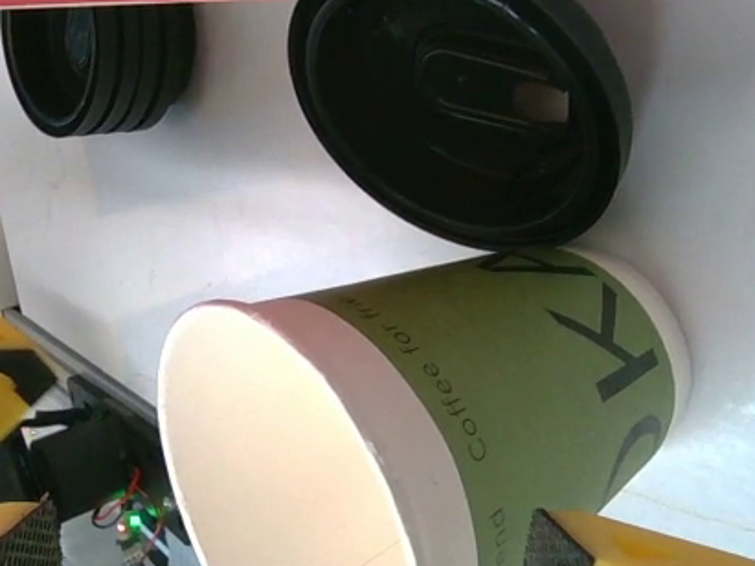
Question: If you convert top-origin pixel y to y-up coordinates using y' = height - y, which has the larger y', the cup @ (x=434, y=449) or the lid @ (x=456, y=85)?
Answer: the lid

Question: When painting this scene from back to front, would the lid @ (x=456, y=85) be painted before the cup @ (x=434, y=449)?
Answer: yes

